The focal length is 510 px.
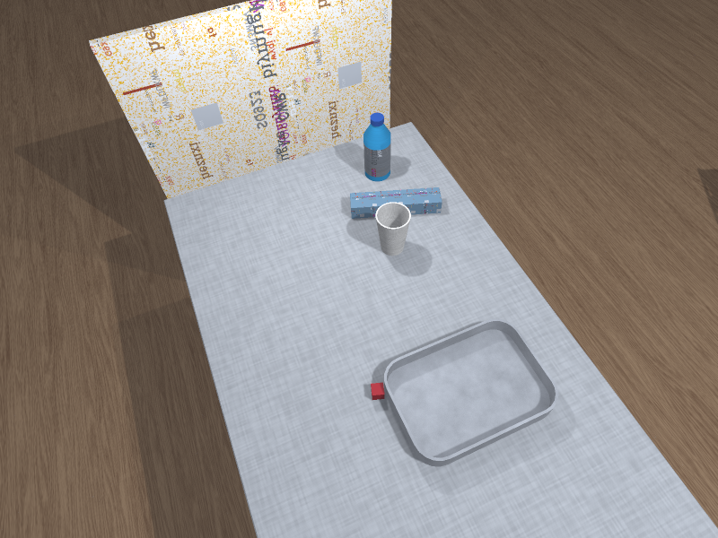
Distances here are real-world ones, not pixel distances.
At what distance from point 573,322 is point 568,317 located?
2.0 centimetres

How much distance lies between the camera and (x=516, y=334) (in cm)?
94.3

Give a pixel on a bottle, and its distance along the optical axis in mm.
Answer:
(377, 149), 1134 mm

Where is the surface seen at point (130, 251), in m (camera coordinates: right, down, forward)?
(-0.846, -0.065, 1.890)

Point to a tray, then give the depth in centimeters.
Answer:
(468, 391), 91.1 centimeters

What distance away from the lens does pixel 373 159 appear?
1160 mm

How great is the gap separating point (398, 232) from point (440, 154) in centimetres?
120.7

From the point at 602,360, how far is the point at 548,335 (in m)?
0.740

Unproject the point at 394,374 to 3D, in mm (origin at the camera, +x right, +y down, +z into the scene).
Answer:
(65, 193, 934)

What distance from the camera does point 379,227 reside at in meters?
1.023

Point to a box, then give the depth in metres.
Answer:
(408, 197), 1.134 metres

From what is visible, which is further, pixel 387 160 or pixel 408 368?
pixel 387 160

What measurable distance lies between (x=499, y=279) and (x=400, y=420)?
1.210 feet

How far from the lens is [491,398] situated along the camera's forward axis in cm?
90.2

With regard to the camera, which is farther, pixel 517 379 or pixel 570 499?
pixel 517 379

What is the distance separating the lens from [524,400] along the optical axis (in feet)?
2.945

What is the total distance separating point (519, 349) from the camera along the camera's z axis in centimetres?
95.3

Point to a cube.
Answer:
(377, 391)

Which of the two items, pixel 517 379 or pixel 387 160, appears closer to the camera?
pixel 517 379

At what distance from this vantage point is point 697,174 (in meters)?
2.005

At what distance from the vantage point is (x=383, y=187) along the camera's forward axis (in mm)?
1205
